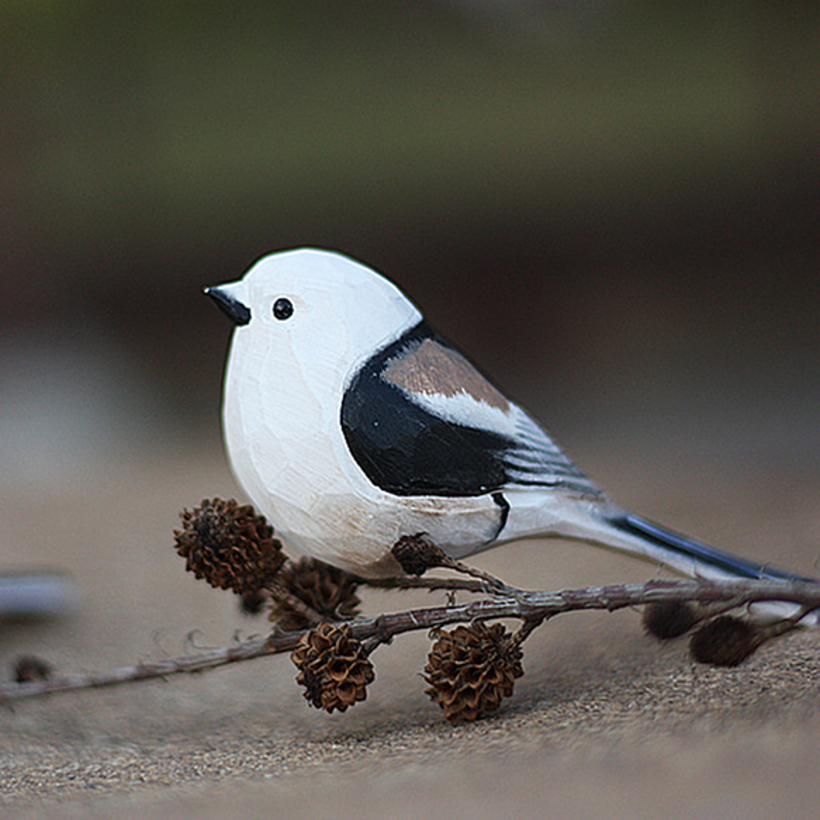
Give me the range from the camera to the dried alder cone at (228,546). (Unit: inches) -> 9.5 inches
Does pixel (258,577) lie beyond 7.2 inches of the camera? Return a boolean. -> true
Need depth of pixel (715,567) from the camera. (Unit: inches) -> 10.0 inches
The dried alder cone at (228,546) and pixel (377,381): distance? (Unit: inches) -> 1.4 inches
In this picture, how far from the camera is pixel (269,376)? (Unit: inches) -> 9.6 inches
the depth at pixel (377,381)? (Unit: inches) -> 9.5 inches
